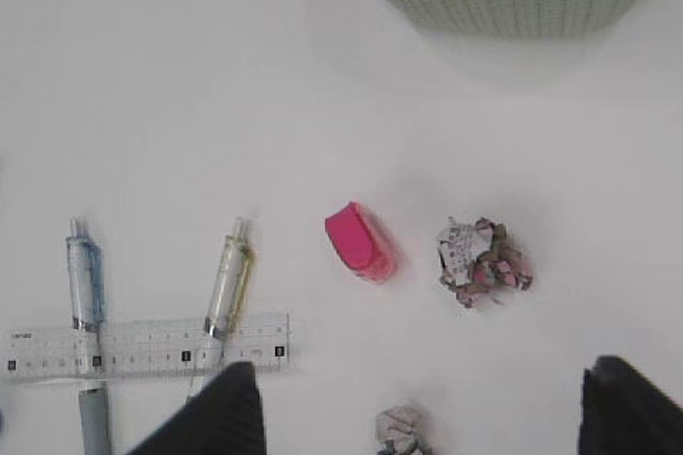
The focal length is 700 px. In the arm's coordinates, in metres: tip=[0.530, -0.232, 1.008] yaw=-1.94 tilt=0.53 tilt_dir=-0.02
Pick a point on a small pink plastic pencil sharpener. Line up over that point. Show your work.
Small pink plastic pencil sharpener: at (362, 248)
Where the gripper would land: (500, 315)
Error right in the image ~ -0.061 m
Error up in the image ~ 0.032 m
Image right, in the arm's axes = (cos(yaw), sin(yaw)) = (cos(-1.94), sin(-1.94)) = (-0.361, -0.933)
Image up, in the arm's axes = (-sin(yaw), cos(yaw)) = (0.933, -0.361)
Move = error right * image right + error up * image up = -0.061 * (-0.361, -0.933) + 0.032 * (0.933, -0.361) = (0.052, 0.045) m
Goal = tip + move = (0.530, -0.232) + (0.052, 0.045) = (0.582, -0.187) m
Distance to move = sqrt(0.052**2 + 0.045**2) = 0.069 m
Lined up already (within 0.02 m)? 0.069 >= 0.02, so no
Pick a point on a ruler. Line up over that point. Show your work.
Ruler: at (139, 348)
Where the gripper would land: (500, 315)
Error right in the image ~ -0.186 m
Error up in the image ~ -0.016 m
Image right, in the arm's axes = (cos(yaw), sin(yaw)) = (cos(-1.94), sin(-1.94)) = (-0.361, -0.933)
Image up, in the arm's axes = (-sin(yaw), cos(yaw)) = (0.933, -0.361)
Move = error right * image right + error up * image up = -0.186 * (-0.361, -0.933) + (-0.016) * (0.933, -0.361) = (0.052, 0.179) m
Goal = tip + move = (0.530, -0.232) + (0.052, 0.179) = (0.582, -0.053) m
Distance to move = sqrt(0.052**2 + 0.179**2) = 0.186 m
Lined up already (within 0.02 m)? 0.186 >= 0.02, so no
